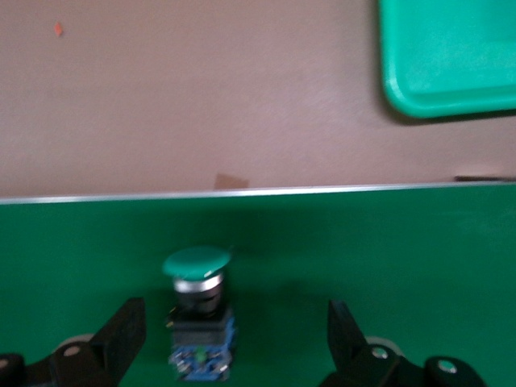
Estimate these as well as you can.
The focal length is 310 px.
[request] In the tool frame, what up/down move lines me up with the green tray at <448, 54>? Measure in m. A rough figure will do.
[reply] Up by 0.16 m.
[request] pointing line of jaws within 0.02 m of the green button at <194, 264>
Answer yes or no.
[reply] No.
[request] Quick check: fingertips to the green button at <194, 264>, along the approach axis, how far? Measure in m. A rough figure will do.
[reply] About 0.03 m.
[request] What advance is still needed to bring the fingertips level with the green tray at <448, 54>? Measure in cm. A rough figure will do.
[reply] About 10 cm.
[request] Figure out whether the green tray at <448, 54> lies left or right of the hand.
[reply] Right.
